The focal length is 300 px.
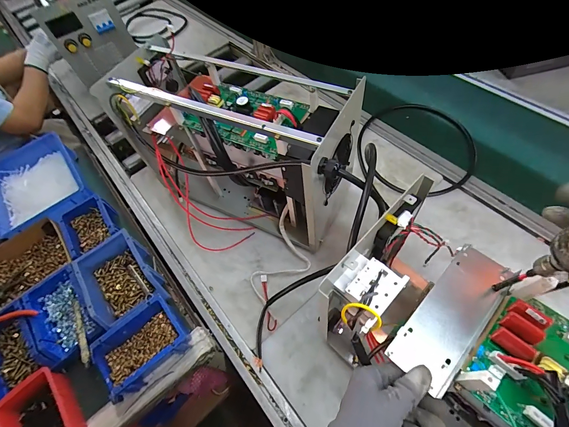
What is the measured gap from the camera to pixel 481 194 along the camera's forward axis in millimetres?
691

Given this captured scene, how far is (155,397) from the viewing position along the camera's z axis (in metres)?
0.524

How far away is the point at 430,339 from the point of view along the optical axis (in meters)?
0.336

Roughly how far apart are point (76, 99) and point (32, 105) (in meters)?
0.143

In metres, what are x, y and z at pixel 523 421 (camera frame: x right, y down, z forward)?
(0.221, 0.193, 0.275)

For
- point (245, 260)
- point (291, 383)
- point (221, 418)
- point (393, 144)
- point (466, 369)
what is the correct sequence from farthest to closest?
point (221, 418)
point (393, 144)
point (245, 260)
point (291, 383)
point (466, 369)

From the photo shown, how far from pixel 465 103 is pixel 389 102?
0.222 m

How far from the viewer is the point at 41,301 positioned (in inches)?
22.98

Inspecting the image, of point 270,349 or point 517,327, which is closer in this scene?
point 517,327

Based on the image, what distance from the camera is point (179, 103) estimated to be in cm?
49.3

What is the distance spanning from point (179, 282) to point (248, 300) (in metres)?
0.168

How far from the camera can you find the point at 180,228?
0.722 m

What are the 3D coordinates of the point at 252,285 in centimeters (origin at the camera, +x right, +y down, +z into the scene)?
(-6.8, 15.2, 62.9)

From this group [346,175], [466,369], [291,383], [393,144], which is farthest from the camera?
[393,144]

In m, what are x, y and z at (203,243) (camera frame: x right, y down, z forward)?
(-0.188, 0.070, 0.683)

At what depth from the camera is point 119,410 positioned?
1.672ft

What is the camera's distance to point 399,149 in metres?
0.780

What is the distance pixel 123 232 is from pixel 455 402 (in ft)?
2.096

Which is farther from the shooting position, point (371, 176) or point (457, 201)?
point (457, 201)

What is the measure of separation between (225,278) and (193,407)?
0.429 m

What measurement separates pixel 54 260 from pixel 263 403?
55.7 centimetres

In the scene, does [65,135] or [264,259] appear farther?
[65,135]

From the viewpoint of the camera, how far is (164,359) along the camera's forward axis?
552 mm
